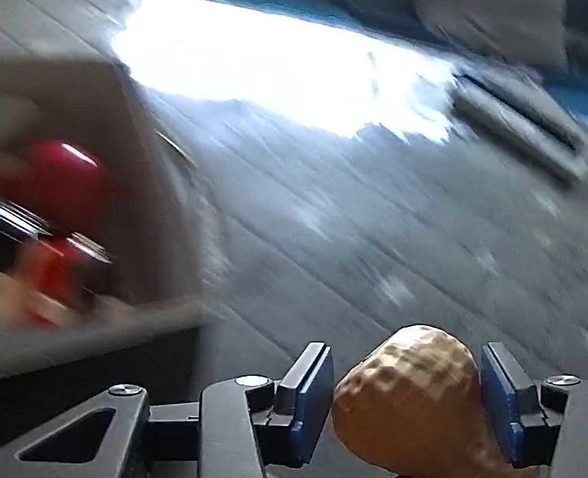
**Question:** Of the point at (388, 404) and the point at (375, 141), which one is farther from the camera? Answer in a sentence.
**Answer:** Seen from the camera, of the point at (375, 141) and the point at (388, 404) the further one is the point at (375, 141).

**Question:** Compare the depth of the point at (295, 129) and the point at (524, 364). Which is farther? Answer in a sentence.
**Answer:** Of the two, the point at (295, 129) and the point at (524, 364), the farther is the point at (295, 129).

**Question:** What's the camera's distance to the point at (476, 4), in cm? Answer in a sentence.
**Answer:** Along the camera's viewing axis, the point at (476, 4) is 178.9 centimeters out.

